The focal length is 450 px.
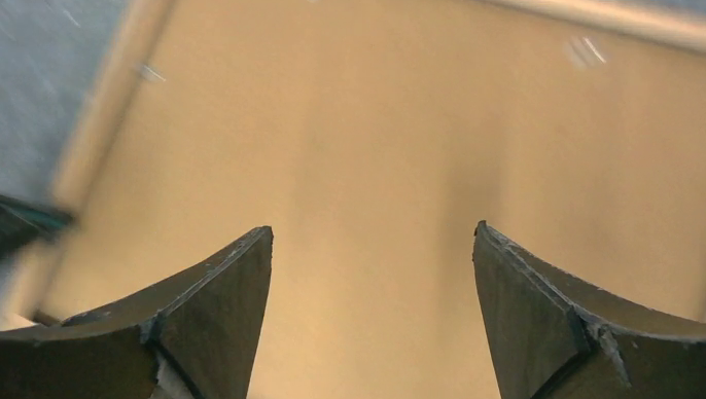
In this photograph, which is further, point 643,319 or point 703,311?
point 703,311

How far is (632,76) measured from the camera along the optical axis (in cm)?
27.2

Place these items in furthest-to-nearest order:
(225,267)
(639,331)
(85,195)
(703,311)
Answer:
(85,195)
(703,311)
(225,267)
(639,331)

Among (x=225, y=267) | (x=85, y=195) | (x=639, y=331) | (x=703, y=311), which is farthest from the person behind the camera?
(x=85, y=195)

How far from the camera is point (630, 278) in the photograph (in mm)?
260

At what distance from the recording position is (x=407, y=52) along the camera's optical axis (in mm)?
302

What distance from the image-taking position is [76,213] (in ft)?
1.099

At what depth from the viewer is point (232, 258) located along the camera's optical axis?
11.2cm

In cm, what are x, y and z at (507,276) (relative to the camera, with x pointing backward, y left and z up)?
(-10.9, -3.9, -1.9)

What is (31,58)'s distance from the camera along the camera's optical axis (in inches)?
14.18

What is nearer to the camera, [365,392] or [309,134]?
[365,392]

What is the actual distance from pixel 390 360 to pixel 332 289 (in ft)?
0.186

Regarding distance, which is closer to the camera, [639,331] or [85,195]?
[639,331]

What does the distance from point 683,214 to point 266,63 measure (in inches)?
11.47

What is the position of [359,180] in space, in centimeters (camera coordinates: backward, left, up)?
(-29.8, -0.5, 1.3)

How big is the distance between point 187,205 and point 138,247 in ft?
0.152

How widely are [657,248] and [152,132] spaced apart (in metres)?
0.347

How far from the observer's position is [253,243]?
0.128 meters

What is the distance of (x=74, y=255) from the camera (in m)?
0.331

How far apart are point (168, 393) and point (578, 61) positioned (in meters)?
0.297

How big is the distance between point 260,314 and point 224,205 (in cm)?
18.8

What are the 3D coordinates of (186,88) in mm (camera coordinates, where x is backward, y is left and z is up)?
(-331, 122, 82)

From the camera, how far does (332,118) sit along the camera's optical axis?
306 millimetres
